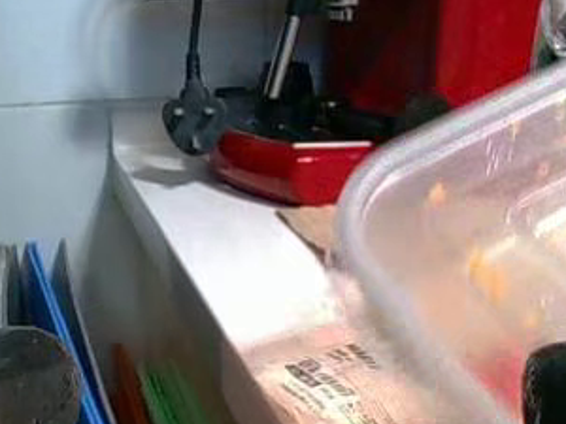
range to the surface at (119, 125) (m): 0.716
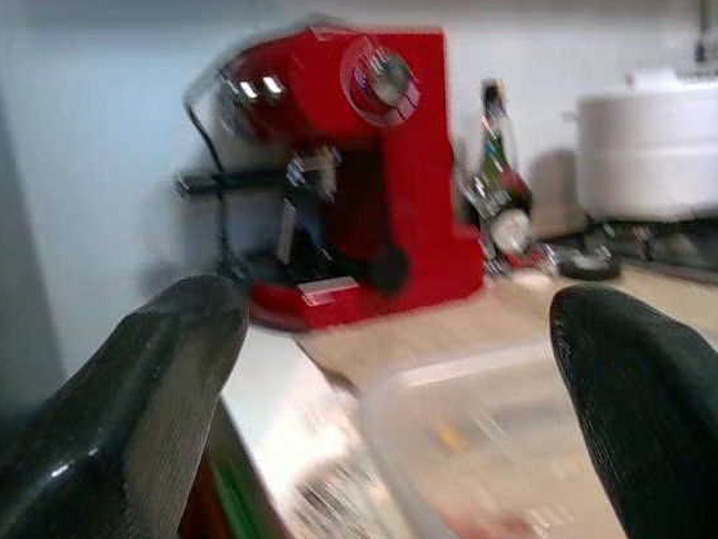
range to the surface at (390, 113) (m): 0.516
